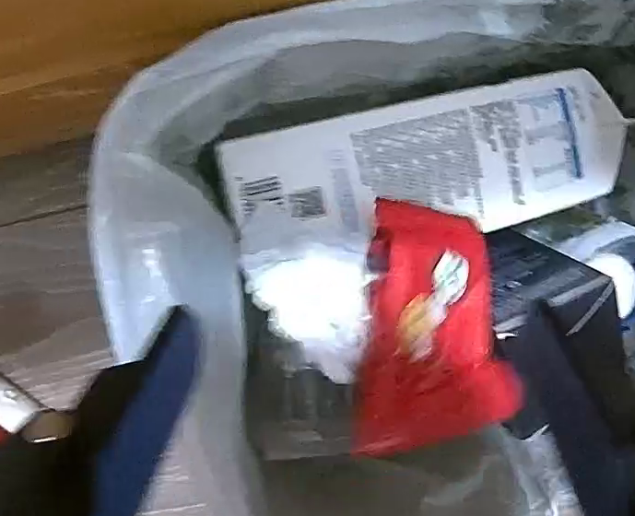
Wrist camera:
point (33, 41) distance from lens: 0.127 m
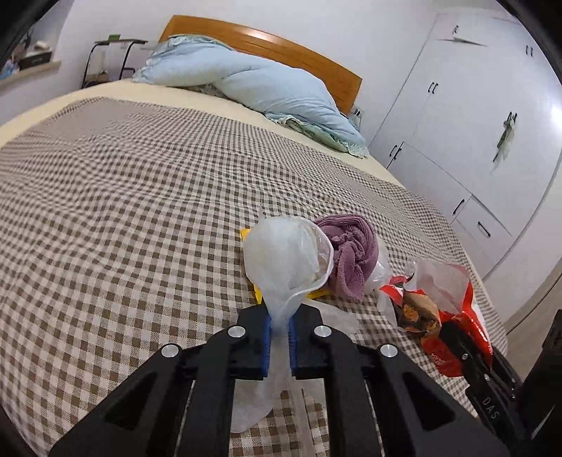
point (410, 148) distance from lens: 1.471 m
